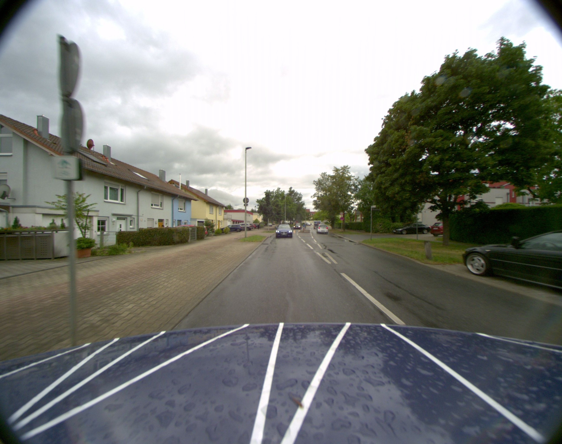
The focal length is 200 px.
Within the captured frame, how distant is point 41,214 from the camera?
9.90m

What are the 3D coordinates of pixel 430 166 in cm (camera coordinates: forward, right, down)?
(925, 697, -270)

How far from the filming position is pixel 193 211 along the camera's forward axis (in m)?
33.3

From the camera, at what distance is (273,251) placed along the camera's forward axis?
11330 mm

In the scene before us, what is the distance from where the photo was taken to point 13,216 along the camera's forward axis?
957 centimetres

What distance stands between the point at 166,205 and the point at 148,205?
3.02 metres

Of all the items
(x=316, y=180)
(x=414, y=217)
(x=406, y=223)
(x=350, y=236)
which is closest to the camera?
(x=350, y=236)

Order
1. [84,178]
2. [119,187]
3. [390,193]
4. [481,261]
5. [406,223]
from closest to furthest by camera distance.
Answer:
[481,261]
[390,193]
[84,178]
[119,187]
[406,223]

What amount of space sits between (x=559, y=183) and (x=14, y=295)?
101 feet

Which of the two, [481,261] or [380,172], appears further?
[380,172]

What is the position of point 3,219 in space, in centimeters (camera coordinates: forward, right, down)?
(924, -1305, -22)

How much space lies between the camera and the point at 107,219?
48.3 feet

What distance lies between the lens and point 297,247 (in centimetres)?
1287

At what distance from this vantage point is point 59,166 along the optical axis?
82.0 inches

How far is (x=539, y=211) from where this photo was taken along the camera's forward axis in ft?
33.2

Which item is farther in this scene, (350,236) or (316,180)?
(316,180)

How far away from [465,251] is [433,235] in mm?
11720

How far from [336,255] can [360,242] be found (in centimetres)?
649

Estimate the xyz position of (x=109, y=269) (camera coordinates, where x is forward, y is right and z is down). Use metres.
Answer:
(6.77, -5.91, 1.55)

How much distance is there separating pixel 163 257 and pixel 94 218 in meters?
7.86

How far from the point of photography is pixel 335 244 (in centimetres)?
1432

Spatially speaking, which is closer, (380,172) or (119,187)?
(380,172)

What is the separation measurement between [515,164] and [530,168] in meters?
1.37
